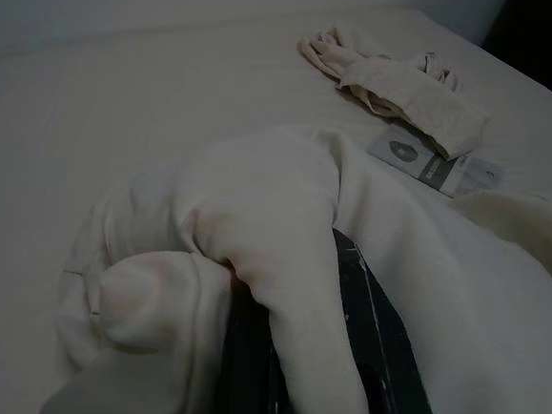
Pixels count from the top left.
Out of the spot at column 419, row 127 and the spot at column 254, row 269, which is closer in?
The spot at column 254, row 269
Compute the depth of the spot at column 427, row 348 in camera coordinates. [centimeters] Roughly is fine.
8 cm
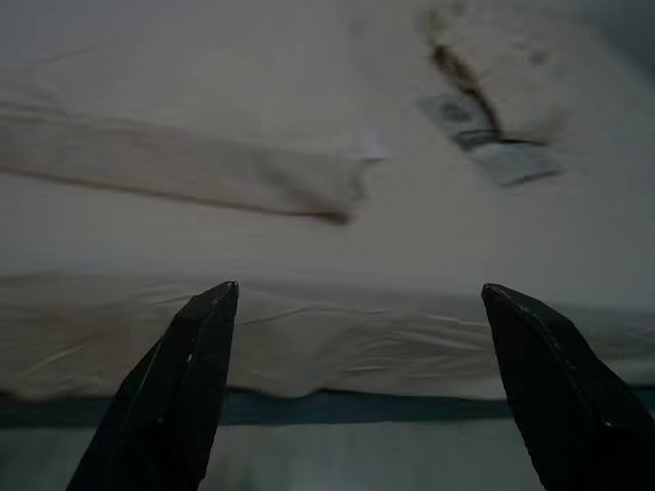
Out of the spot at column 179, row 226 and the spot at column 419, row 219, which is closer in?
The spot at column 179, row 226
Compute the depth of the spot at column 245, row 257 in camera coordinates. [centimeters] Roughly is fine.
42 cm
